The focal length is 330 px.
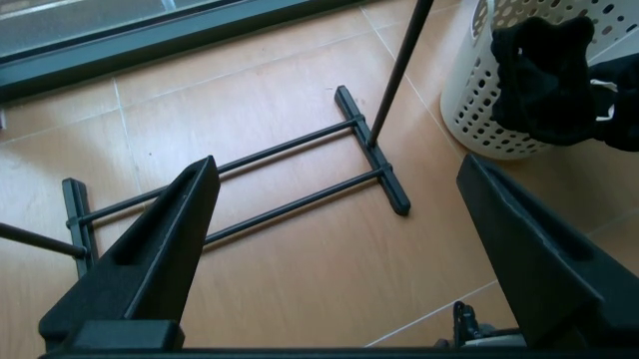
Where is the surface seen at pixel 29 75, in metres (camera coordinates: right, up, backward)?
(-0.756, 0.278, -0.867)

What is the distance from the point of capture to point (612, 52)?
2.523ft

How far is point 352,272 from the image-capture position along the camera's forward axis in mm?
759

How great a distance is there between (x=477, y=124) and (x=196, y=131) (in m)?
0.727

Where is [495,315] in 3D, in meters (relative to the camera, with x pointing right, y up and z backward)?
(0.406, -0.304, -0.721)

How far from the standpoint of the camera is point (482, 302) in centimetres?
73.5

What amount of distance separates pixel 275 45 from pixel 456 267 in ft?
2.660

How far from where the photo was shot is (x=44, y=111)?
0.899 metres

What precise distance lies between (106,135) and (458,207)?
948mm

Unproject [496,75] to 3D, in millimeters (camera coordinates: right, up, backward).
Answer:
(372, 213, -659)

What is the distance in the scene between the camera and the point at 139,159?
2.803 feet

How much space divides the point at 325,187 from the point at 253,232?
0.213 meters

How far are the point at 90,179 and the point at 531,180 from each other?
1150mm

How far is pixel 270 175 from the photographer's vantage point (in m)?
0.852

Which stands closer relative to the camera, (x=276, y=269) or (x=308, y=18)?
(x=276, y=269)

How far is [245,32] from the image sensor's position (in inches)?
39.53

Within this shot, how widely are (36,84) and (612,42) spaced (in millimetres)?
1474

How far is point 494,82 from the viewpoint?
675 millimetres

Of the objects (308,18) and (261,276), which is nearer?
(261,276)

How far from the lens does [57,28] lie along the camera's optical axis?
864 millimetres
